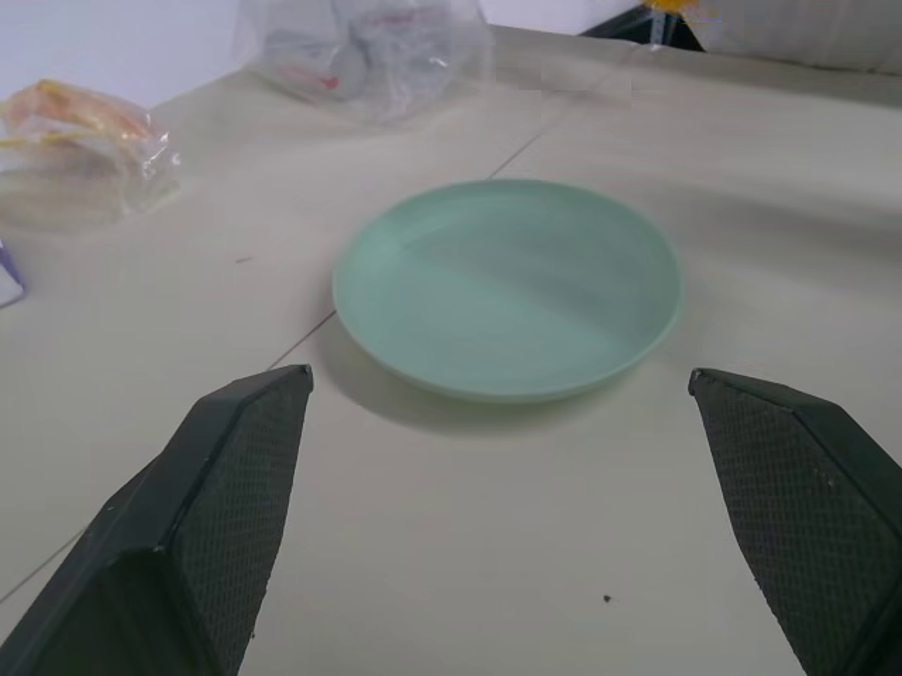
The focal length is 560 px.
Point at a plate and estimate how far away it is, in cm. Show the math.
Pixel: (508, 286)
Edges: (332, 274), (678, 306)
Span in the image = sqrt((678 - 332)^2 + (306 - 274)^2) = 347 px
Actual span: about 18.6 cm
Depth = focal length * actual span / span in the image = 560 * 18.6 / 347 = 30.0 cm
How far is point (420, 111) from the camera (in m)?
0.534
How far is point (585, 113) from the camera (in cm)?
51.2
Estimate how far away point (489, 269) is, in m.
0.341
